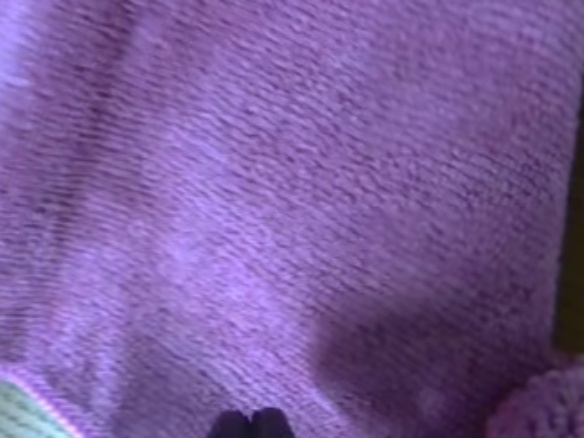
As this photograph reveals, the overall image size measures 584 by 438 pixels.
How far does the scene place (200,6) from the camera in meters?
0.120

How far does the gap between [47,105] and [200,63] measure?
1.35 inches

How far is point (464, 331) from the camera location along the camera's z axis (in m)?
0.112

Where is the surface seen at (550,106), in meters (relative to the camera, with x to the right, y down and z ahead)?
(0.047, -0.020, 0.110)

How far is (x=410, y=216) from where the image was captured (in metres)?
0.114

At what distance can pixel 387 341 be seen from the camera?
0.115 meters

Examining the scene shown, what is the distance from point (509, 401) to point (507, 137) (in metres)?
0.049

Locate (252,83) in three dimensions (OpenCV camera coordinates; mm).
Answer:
(-8, -27, 119)

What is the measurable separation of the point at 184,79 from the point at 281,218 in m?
0.035

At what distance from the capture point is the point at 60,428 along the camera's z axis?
0.456ft

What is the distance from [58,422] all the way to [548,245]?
118 millimetres

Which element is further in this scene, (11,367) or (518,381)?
(11,367)

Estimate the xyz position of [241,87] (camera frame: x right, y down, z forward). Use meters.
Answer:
(-0.010, -0.027, 0.119)

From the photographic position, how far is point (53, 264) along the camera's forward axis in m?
0.128

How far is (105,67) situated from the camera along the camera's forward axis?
122 mm

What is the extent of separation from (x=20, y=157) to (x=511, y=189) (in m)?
0.100

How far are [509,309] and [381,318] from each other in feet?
0.076

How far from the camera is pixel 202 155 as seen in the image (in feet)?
0.396

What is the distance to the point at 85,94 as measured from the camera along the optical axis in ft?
0.402
